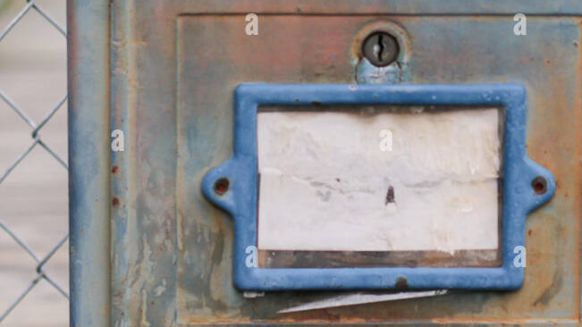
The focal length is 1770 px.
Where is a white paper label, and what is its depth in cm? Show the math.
Position in the image: (379, 180)
Edges: (260, 180), (496, 180)
Apparent size = 496 - 260 = 236 px
Actual size ≈ 11.2 cm
Depth = focal length * actual size / apparent size = 1770 * 11.2 / 236 = 84.0 cm
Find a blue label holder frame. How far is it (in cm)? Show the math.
Position in the image: (246, 192)
Edges: (201, 187), (554, 185)
Apparent size = sqrt((554 - 201)^2 + (187 - 185)^2) = 353 px
Actual size ≈ 16.7 cm
Depth = focal length * actual size / apparent size = 1770 * 16.7 / 353 = 83.7 cm
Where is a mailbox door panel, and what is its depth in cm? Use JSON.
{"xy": [324, 46], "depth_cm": 83.4}
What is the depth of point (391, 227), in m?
0.836
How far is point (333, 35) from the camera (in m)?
0.833
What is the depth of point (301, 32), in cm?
83.2
